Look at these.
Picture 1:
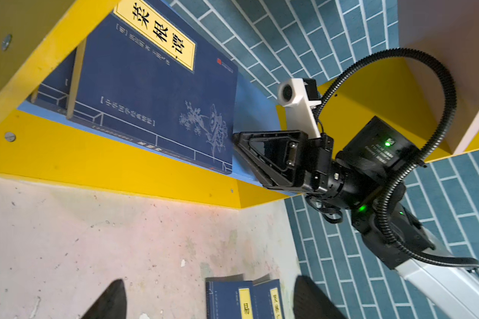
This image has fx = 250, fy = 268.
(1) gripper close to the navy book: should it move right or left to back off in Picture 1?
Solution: right
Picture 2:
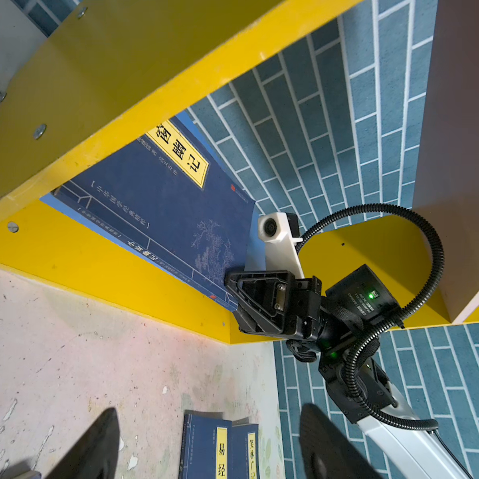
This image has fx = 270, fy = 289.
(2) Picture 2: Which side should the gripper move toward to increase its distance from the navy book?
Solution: right
